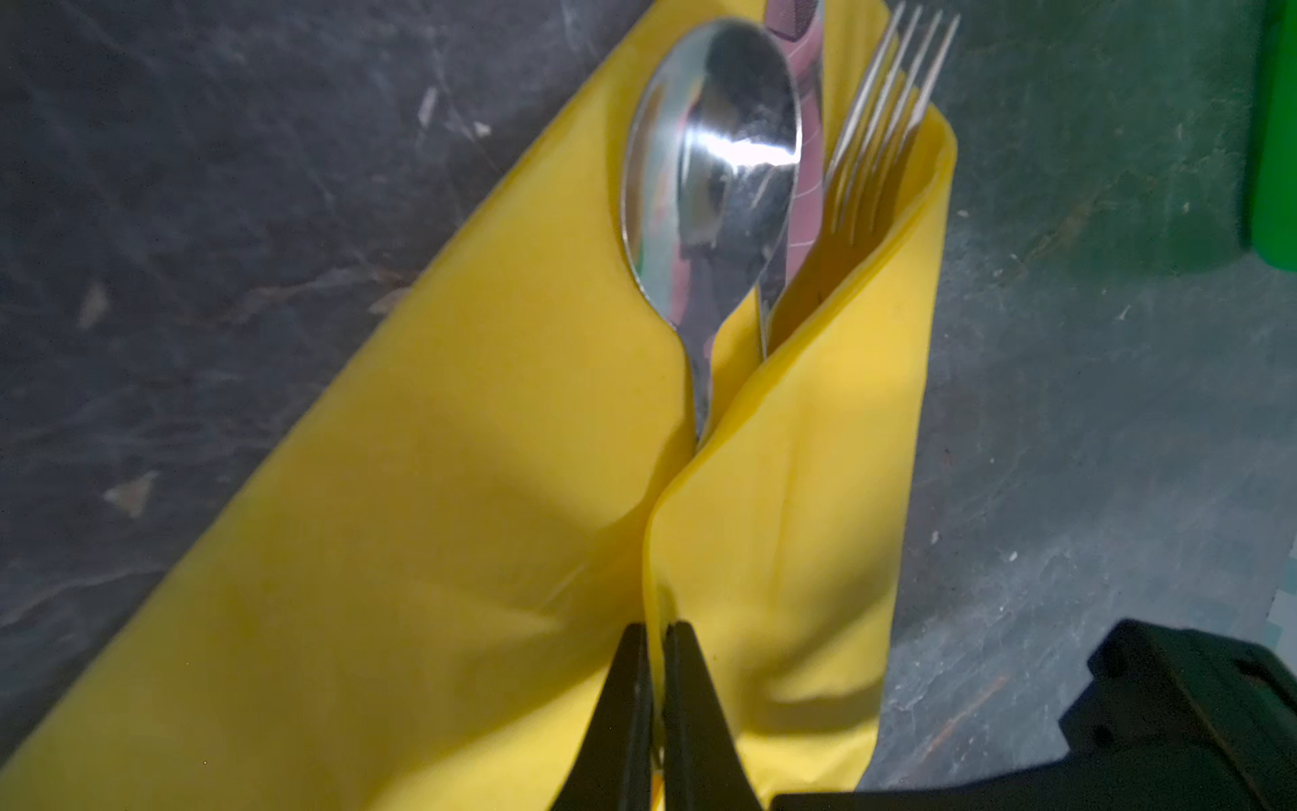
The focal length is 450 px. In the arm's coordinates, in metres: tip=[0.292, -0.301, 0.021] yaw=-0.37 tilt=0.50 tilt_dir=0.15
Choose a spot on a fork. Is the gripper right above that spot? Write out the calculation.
Fork: at (880, 150)
Going straight down, the gripper lands at: (639, 633)
Error right in the image ≈ 0.057 m
Error up in the image ≈ 0.097 m
Image right, in the arm's axes = (cos(yaw), sin(yaw)) = (cos(-0.37), sin(-0.37)) = (0.932, -0.362)
Image up, in the arm's axes = (-sin(yaw), cos(yaw)) = (0.362, 0.932)
Move = error right × image right + error up × image up = 0.057 × (0.932, -0.362) + 0.097 × (0.362, 0.932) = (0.088, 0.070) m
Target = tip + move = (0.292, -0.301) + (0.088, 0.070) = (0.380, -0.231) m
Length of the move = √(0.088² + 0.070²) = 0.112 m
Lined up (within 0.02 m)? 0.112 ≥ 0.02, so no
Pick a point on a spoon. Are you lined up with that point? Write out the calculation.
Spoon: at (713, 150)
Going straight down, the gripper lands at: (639, 633)
Error right in the image ≈ 0.009 m
Error up in the image ≈ 0.090 m
Image right, in the arm's axes = (cos(yaw), sin(yaw)) = (cos(-0.37), sin(-0.37)) = (0.932, -0.362)
Image up, in the arm's axes = (-sin(yaw), cos(yaw)) = (0.362, 0.932)
Move = error right × image right + error up × image up = 0.009 × (0.932, -0.362) + 0.090 × (0.362, 0.932) = (0.041, 0.081) m
Target = tip + move = (0.292, -0.301) + (0.041, 0.081) = (0.333, -0.220) m
Length of the move = √(0.041² + 0.081²) = 0.091 m
Lined up (within 0.02 m)? 0.091 ≥ 0.02, so no
